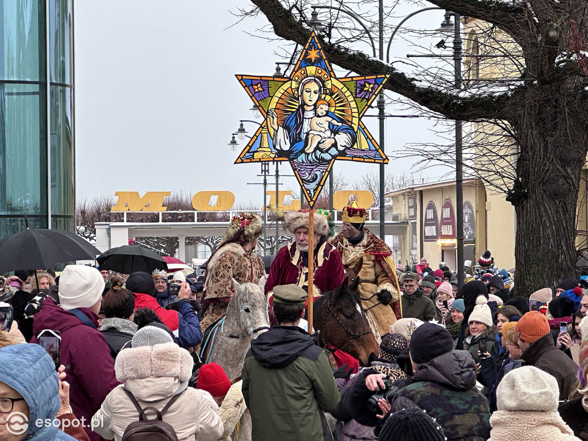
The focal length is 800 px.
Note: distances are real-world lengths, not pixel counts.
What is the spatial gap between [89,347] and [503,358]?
377 centimetres

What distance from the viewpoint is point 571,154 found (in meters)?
12.0

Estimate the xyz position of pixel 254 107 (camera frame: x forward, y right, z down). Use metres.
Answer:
(29.09, -1.44, -4.13)

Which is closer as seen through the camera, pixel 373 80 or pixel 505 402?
pixel 505 402

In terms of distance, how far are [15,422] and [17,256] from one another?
5916mm

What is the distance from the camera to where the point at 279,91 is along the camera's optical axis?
29.3 feet

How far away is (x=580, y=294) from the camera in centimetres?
866

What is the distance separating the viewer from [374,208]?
197 feet

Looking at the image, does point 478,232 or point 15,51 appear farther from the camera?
point 478,232

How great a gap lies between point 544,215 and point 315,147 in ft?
16.8

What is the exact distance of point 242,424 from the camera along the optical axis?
5.77 metres

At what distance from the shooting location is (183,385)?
4410mm

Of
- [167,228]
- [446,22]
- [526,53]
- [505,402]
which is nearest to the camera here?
[505,402]

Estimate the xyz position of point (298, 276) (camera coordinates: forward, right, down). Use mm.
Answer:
(8812, 48, 620)

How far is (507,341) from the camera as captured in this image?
6551 mm

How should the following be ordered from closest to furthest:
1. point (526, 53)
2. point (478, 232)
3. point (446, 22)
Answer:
point (526, 53) < point (446, 22) < point (478, 232)

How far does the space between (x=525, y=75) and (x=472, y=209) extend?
3029 cm

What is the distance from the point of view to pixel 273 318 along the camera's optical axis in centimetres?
780

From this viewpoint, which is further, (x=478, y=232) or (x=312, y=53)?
(x=478, y=232)

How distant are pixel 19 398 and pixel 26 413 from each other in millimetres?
65

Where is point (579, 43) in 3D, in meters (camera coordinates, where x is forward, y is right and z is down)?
(10.51, 3.77, -2.33)

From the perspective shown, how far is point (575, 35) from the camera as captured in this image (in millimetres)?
10461

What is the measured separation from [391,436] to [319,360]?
1.97 metres
